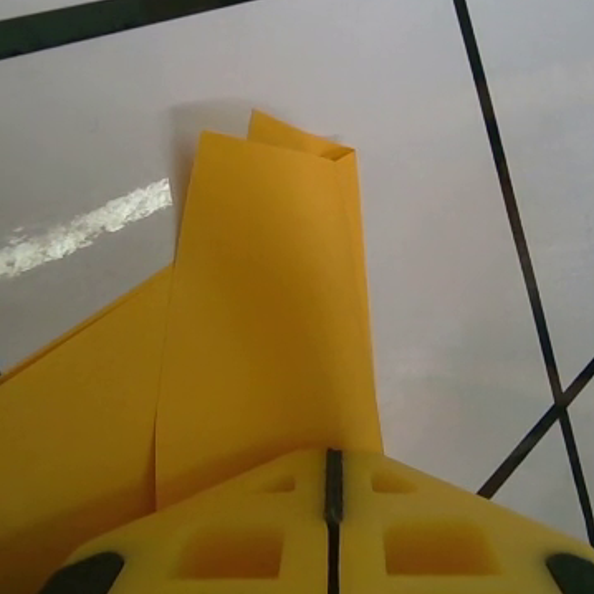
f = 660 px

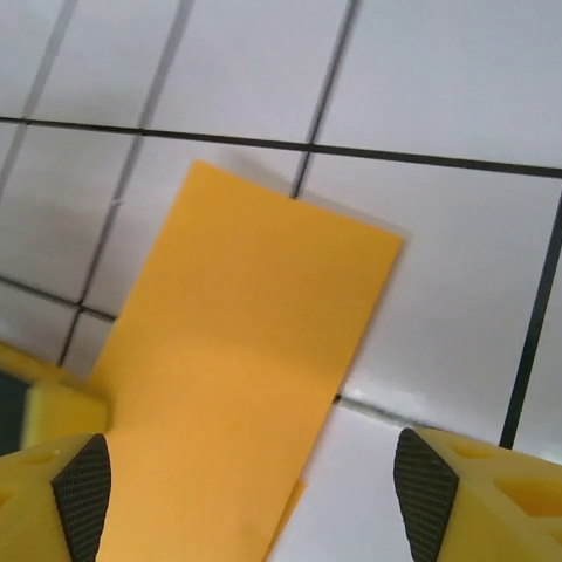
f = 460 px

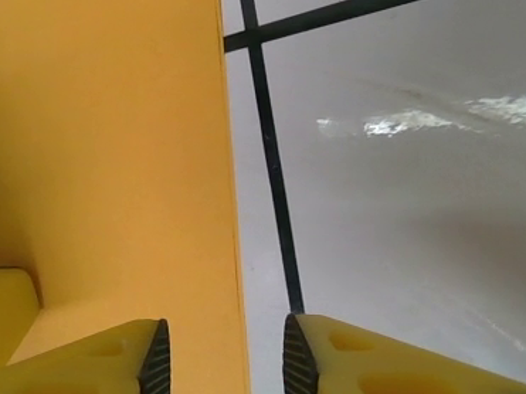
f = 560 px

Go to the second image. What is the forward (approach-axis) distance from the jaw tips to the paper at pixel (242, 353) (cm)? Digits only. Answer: 9.6
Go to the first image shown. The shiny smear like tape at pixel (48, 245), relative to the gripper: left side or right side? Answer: left
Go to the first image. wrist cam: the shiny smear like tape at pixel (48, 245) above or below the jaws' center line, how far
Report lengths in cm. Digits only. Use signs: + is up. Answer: +3.9
